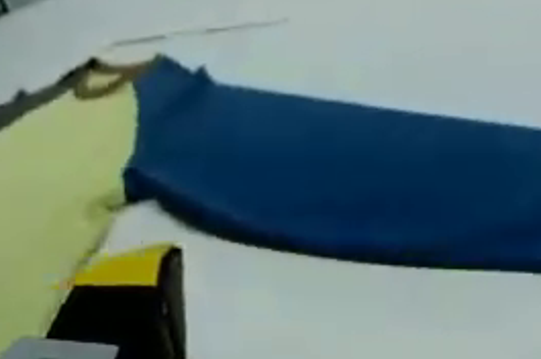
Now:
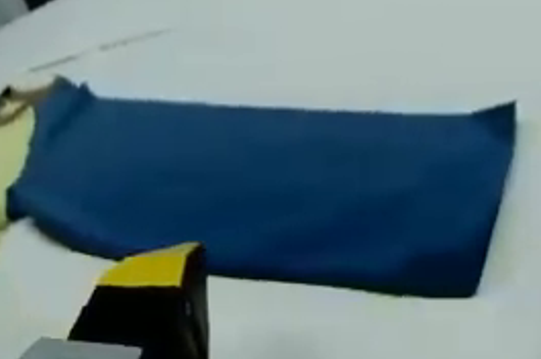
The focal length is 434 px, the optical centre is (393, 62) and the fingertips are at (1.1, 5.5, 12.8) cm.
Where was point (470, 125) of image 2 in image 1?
out of view
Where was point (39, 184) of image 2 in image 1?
[162, 167]
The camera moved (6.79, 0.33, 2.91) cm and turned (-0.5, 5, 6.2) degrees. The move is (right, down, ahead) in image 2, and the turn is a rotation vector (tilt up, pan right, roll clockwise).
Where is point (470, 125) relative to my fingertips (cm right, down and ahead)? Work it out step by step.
Same point in image 1: out of view, so can't triangulate
Depth by eye ≈ 18.4 cm
Right of the camera = (x - centre x) · depth / focal length = (470 - 393) · 18.4 / 434 = 3.3 cm
Down from the camera = (y - centre y) · depth / focal length = (125 - 62) · 18.4 / 434 = 2.7 cm
Offset = (right, down, depth) - fingertips = (3.3, 2.7, 18.4) - (1.1, 5.5, 12.8) = (2.2, -2.8, 5.6) cm
Between the fingers? no
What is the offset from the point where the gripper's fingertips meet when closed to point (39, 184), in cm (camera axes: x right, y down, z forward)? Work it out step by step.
Same point in image 1: (162, 167)
Lens distortion: too large to triangulate
Depth by eye ≈ 20.5 cm
Right of the camera ≈ -23.2 cm
Down from the camera ≈ 8.0 cm
Offset = (right, down, depth) - fingertips = (-23.2, 8.0, 20.5) - (1.1, 5.5, 12.8) = (-24.3, 2.5, 7.7) cm
Between the fingers? no
